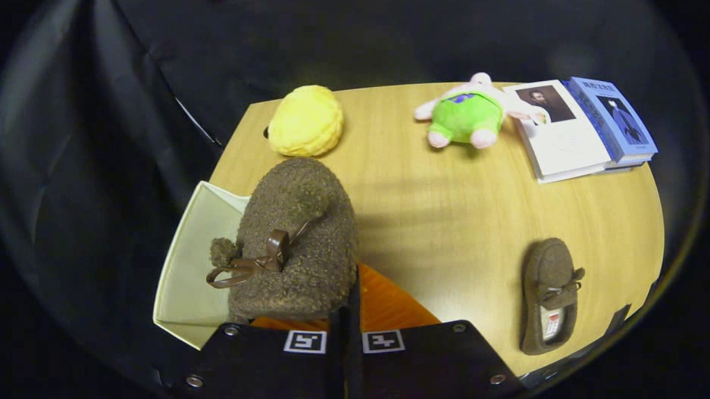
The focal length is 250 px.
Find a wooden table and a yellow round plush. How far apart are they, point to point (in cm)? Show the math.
Wooden table: at (461, 214), depth ≈ 36.3 cm
Yellow round plush: at (305, 121), depth ≈ 44.4 cm
Difference across the image ≈ 31.7 cm
Depth difference = 44.4 - 36.3 = 8.1 cm
Total distance = √(difference across the image² + depth difference²) = √(31.7² + 8.1²) = 32.7 cm
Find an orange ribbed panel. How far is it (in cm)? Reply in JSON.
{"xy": [389, 305], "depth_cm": 9.0}
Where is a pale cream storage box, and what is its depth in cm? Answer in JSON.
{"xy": [188, 274], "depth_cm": 24.8}
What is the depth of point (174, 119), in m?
0.749
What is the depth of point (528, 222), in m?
0.317
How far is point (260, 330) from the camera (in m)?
0.063
